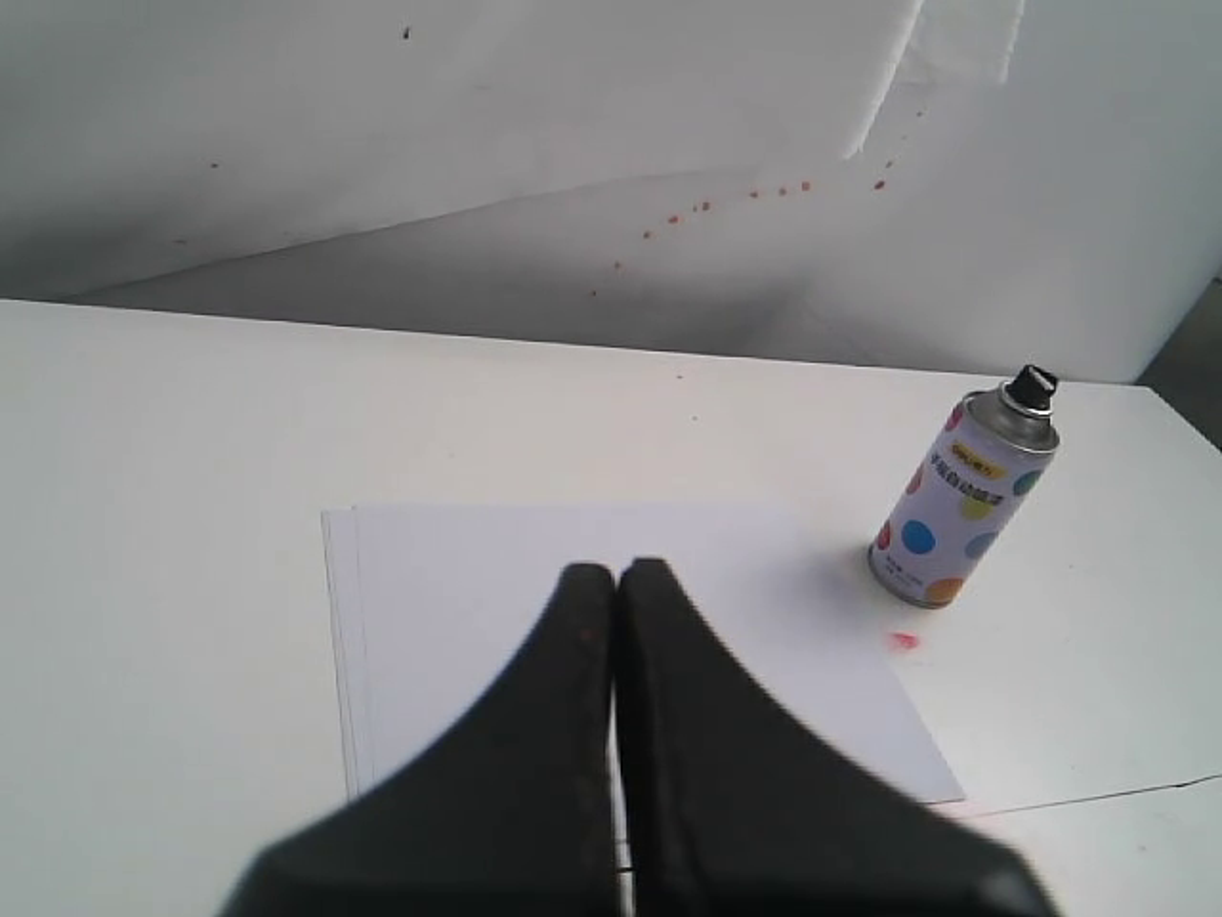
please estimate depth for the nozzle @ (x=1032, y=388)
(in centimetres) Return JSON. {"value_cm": 54.5}
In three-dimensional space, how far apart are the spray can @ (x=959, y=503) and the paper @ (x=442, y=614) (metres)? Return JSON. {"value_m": 0.308}
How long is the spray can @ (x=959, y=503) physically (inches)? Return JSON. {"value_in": 6.6}
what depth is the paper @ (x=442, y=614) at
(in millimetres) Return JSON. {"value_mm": 503}
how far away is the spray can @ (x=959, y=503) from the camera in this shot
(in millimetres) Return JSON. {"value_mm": 562}
